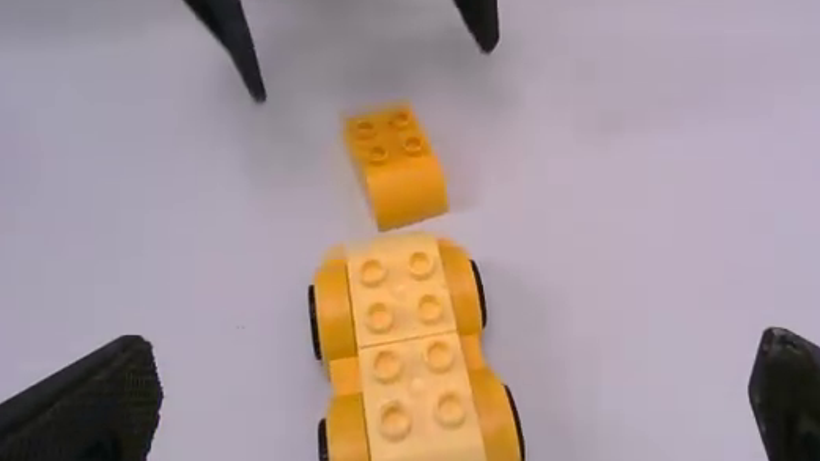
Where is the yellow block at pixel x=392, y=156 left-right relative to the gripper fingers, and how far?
1.0 inches to the left
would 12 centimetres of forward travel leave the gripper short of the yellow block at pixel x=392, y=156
yes
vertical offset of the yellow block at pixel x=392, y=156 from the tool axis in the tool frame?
2.0 inches down
